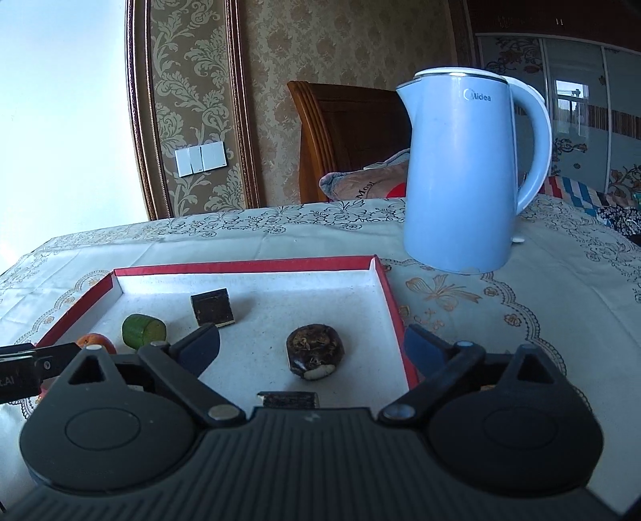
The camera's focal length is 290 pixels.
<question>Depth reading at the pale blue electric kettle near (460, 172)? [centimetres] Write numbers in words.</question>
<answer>twenty-nine centimetres</answer>
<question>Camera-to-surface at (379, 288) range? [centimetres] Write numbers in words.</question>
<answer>twenty-seven centimetres</answer>
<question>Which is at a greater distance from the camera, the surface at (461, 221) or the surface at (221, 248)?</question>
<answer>the surface at (221, 248)</answer>
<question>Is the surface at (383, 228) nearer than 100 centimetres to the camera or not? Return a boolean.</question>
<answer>true</answer>
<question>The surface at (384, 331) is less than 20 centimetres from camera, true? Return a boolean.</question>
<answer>false</answer>
